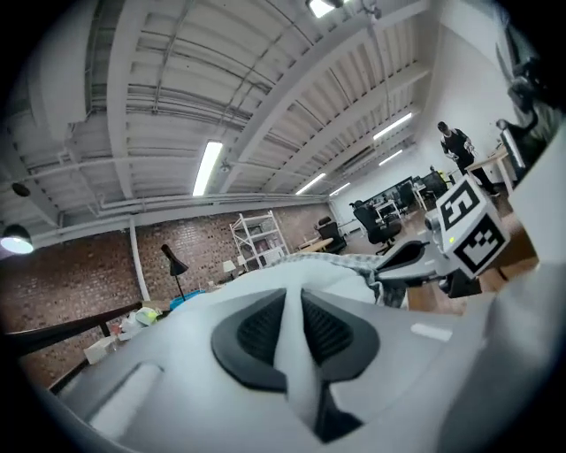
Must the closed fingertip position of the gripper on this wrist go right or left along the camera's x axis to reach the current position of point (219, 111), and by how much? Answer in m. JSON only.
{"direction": "left", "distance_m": 0.944}

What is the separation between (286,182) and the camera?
4.358 metres

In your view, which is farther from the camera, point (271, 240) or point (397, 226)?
point (271, 240)

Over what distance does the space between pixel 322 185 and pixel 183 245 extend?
15.282 ft

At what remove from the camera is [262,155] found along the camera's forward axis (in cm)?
277.3

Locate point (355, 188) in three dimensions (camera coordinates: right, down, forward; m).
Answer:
(2.865, -1.475, 5.206)

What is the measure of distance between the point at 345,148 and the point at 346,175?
4.302 feet

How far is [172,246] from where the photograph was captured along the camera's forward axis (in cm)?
215.2

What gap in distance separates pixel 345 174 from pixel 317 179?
1670mm

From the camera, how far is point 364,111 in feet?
6.824

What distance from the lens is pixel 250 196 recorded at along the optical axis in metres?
3.569

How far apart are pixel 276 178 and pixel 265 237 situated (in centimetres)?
171.8

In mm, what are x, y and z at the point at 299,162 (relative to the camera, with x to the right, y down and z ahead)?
(312, -1541, 3221)

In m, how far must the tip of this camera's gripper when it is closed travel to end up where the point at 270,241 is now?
3.243

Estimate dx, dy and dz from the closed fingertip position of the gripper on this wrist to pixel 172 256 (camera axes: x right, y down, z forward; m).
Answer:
(-0.697, 0.146, 0.536)

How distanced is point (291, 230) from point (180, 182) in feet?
11.439

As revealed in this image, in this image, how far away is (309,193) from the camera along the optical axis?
497.1cm

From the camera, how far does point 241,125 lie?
183.0cm

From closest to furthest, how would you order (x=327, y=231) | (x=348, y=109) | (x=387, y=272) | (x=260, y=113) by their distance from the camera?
(x=387, y=272) < (x=260, y=113) < (x=348, y=109) < (x=327, y=231)

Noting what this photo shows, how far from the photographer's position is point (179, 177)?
2.136 m

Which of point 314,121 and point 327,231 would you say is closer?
point 314,121

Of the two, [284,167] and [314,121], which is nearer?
[314,121]

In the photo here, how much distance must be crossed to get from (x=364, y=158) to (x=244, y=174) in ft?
14.103

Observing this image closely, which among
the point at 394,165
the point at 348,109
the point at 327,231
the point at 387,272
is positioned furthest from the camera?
the point at 394,165

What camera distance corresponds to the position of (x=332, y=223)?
3.274 m

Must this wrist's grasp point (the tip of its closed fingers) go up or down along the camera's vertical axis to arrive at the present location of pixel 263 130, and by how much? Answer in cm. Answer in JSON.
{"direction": "up", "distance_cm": 144.0}

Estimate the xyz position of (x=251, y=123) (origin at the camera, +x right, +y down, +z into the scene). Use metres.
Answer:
(-0.552, -1.553, 1.771)
